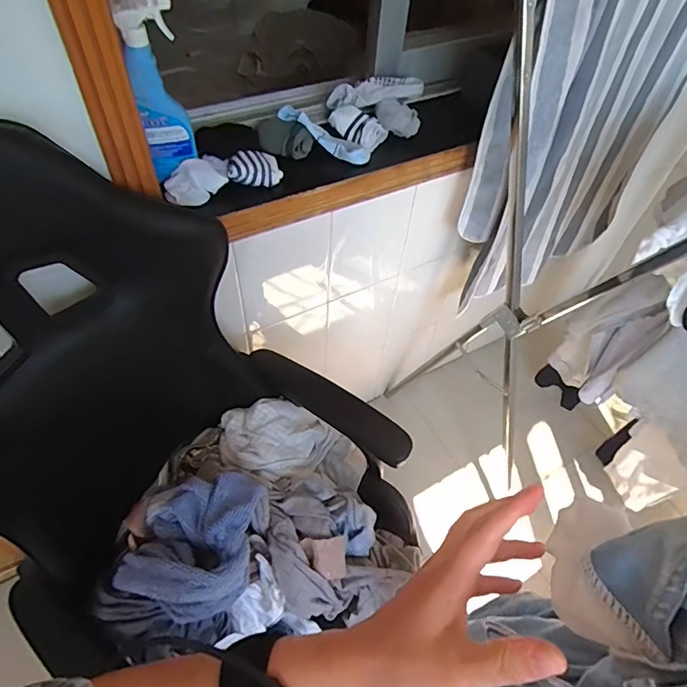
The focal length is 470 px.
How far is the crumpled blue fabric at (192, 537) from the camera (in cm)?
73.5
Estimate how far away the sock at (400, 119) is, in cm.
95.1
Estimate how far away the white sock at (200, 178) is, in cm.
81.1
